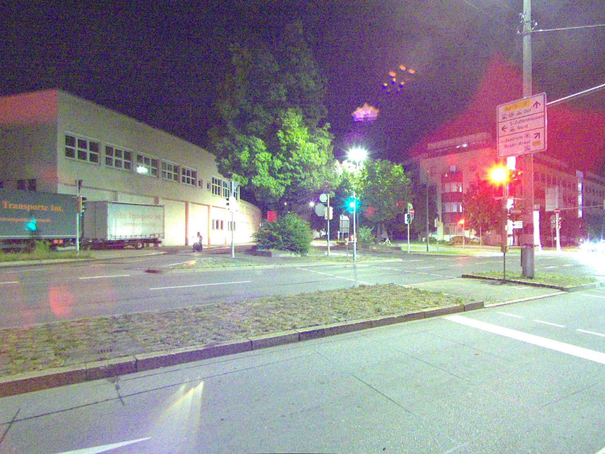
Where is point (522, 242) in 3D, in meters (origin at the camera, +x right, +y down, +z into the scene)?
(21.84, 1.48, 37.49)

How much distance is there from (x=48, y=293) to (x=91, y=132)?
1043 inches

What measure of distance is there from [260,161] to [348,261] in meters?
8.54

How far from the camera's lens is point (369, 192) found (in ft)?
133

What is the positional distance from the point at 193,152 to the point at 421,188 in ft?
143

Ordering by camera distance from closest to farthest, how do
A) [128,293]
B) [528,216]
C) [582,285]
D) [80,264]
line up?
[128,293], [582,285], [80,264], [528,216]

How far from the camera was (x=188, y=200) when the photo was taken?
144 ft

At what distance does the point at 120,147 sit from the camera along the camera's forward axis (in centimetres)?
3330

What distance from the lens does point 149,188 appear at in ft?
120

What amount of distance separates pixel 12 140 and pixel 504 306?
34.7 m

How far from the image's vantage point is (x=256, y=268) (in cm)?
1449

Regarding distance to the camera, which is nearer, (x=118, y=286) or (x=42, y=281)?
(x=118, y=286)

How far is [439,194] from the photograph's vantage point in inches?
2814

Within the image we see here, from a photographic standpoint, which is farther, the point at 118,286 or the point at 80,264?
the point at 80,264

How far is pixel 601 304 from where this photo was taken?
26.4ft

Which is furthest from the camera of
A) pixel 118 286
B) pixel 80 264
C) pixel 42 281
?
pixel 80 264

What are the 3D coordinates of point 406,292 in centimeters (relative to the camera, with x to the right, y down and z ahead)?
(225, 136, 811)

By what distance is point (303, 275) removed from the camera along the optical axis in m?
12.4

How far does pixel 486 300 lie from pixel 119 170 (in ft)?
107

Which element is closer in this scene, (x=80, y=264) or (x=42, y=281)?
(x=42, y=281)

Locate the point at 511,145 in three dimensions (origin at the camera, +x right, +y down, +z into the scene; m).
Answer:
(6.99, -2.62, 12.64)

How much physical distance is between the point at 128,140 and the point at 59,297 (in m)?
29.9

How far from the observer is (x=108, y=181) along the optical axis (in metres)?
31.7
